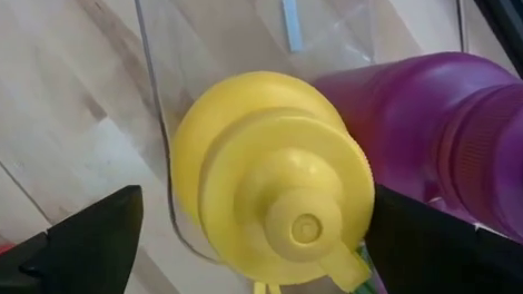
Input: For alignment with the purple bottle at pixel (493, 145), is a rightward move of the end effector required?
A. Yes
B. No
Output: A.
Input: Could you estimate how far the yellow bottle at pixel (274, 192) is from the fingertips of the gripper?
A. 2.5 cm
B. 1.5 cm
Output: A.
